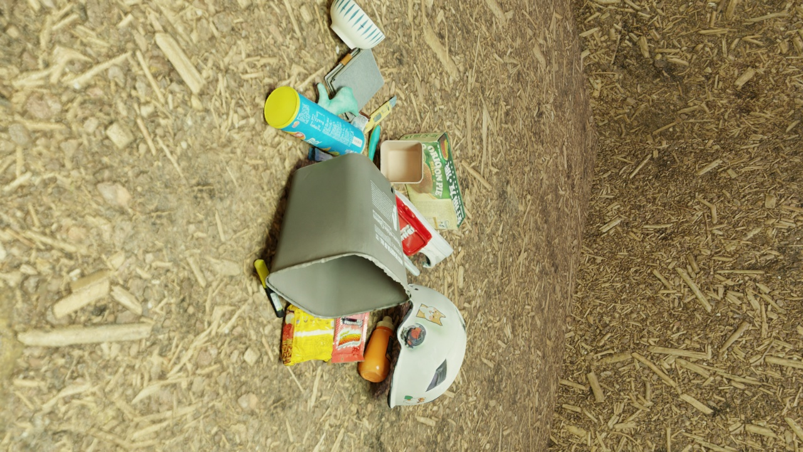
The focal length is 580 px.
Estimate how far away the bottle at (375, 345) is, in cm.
125.0
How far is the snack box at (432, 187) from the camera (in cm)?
138.5
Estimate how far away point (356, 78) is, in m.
1.13
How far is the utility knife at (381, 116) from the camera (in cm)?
126.2
